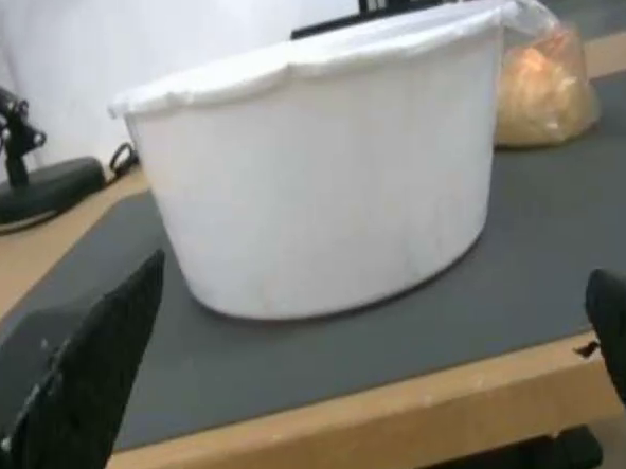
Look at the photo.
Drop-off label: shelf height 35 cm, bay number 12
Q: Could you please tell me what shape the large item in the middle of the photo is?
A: It is round and open-looking at the top, with sides that narrow towards the base.
Q: Depth to the bun bag @ [547, 87], please.
A: 38.7 cm
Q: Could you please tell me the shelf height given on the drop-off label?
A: 35 cm
Q: How much distance separates the camera from the bowl @ [323, 181]?
A: 22.2 cm
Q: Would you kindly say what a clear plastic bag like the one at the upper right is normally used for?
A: It is normally used for holding or carrying things, such as food.
Q: Is the spot at pixel [270, 34] further away from the camera than the spot at pixel [60, 329]? Answer yes or no.
A: yes
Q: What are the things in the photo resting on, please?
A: A dark grey mat on a wooden table.
